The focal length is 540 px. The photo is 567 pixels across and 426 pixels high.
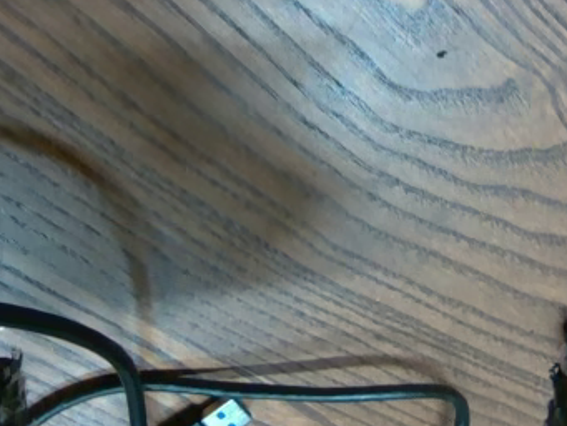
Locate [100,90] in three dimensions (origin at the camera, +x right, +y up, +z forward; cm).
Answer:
(-4.5, 3.0, 13.4)

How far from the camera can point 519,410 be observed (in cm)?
20.5

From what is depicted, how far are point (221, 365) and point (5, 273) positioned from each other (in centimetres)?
6.8

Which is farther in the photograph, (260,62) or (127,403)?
(127,403)

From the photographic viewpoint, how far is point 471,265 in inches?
6.89

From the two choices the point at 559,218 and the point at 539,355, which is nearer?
the point at 559,218

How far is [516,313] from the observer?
18.6 cm

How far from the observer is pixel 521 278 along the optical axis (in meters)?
0.18

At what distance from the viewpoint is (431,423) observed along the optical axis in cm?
19.8

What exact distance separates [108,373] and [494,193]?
0.426 feet

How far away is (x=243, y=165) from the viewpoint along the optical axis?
0.486 feet

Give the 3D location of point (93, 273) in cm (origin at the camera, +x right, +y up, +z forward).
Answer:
(-5.3, -1.7, 15.2)

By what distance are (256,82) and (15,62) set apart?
0.06 meters

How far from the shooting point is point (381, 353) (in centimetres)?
18.1

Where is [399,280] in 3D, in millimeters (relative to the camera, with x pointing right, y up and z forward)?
(37, -21, 172)

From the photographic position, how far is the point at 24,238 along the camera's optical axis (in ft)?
0.47

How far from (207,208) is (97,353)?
5.5 cm

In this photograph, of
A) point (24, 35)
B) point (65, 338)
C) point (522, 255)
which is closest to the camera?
point (24, 35)

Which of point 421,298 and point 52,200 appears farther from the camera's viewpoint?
point 421,298

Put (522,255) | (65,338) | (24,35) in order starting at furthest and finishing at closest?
(522,255) > (65,338) > (24,35)

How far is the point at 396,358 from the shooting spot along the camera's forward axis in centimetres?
18.3

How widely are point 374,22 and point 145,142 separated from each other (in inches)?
2.66
